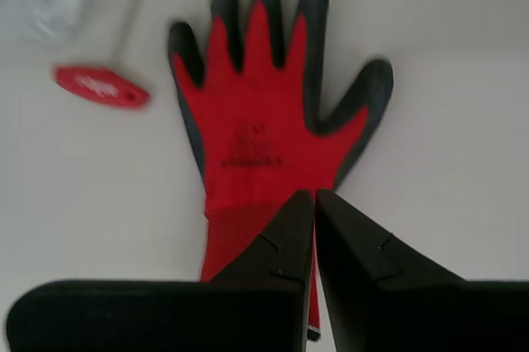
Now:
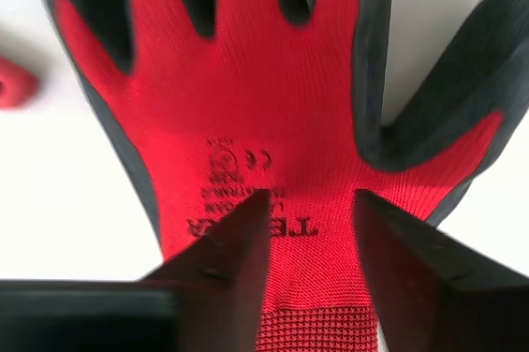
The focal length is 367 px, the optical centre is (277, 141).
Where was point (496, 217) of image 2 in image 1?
[374, 187]
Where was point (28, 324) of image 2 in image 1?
on the gripper
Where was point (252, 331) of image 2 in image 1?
on the gripper
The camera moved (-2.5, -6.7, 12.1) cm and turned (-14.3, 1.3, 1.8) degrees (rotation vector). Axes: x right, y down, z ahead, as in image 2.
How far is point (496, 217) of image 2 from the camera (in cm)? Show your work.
Same point in image 1: (374, 187)
Lens distortion: small
Corrected for the turn = (374, 187) rotated by (14.3, -1.3, -1.8) degrees = (365, 92)
Shift in x = 365 - 496 = -131 px
Pixels from centre = 365 - 277 = 88 px
Depth = (focal length * move right - pixels from centre * move ahead) / shift = (367 * (-2.5) - 88 * 12.1) / (-131) = (-917.5 - 1064.8) / (-131) = -1982.3 / (-131) = 15.1 cm
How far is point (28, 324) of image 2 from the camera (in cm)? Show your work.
Same point in image 1: it moves with the camera, so can't triangulate
Depth ~ 3.5 cm
